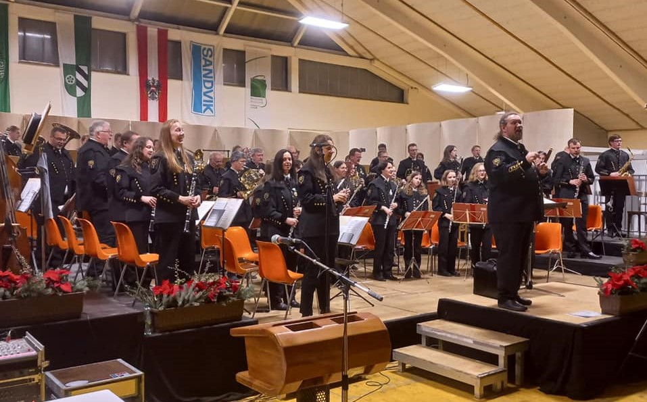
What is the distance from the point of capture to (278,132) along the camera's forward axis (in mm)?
15758

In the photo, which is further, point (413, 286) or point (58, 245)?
point (413, 286)

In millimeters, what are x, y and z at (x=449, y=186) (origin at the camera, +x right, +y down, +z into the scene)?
(1880, -222, 9391)

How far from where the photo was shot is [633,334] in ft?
16.7

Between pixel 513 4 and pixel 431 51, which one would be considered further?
pixel 431 51

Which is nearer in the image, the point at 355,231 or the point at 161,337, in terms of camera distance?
the point at 161,337

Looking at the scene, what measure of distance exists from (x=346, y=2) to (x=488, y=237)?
8432mm

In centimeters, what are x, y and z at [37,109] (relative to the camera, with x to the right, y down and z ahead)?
(-632, -202, 1388)

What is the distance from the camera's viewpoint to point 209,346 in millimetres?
4426

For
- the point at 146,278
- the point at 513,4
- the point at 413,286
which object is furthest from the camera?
the point at 513,4

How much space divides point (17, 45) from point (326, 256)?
39.0 feet

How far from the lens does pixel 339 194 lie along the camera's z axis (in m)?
5.46

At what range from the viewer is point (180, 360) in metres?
4.32

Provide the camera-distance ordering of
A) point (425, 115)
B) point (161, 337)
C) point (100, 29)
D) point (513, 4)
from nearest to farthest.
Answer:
1. point (161, 337)
2. point (513, 4)
3. point (100, 29)
4. point (425, 115)

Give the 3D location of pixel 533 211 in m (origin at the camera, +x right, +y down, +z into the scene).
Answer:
(1.65, 0.08, 4.96)

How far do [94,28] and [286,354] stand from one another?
13400 millimetres

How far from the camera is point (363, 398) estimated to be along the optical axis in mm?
4617

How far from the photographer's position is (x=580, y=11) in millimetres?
11688

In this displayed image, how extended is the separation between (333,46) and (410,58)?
92.5 inches

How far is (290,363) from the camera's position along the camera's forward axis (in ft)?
9.79

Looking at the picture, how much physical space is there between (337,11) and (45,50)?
6922mm

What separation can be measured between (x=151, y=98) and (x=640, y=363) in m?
12.8

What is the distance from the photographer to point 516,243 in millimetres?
5027
